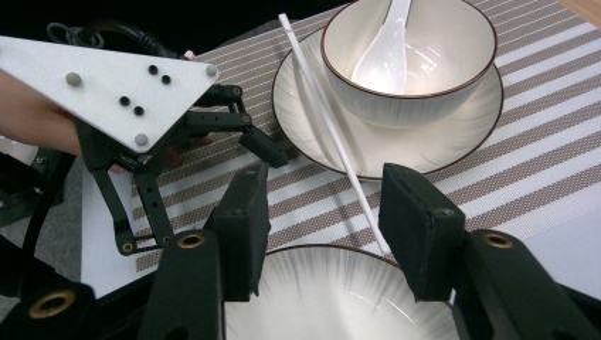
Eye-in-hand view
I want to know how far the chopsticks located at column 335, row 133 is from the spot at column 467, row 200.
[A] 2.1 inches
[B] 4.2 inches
B
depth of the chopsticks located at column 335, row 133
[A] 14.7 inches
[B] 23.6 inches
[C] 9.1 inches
C
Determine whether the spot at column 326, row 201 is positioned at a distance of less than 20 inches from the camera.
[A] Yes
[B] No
A
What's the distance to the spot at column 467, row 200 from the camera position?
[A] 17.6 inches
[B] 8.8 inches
B
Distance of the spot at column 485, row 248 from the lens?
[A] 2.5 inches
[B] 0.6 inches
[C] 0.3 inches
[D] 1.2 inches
A
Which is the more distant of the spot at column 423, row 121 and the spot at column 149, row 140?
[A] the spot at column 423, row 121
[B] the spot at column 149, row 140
A
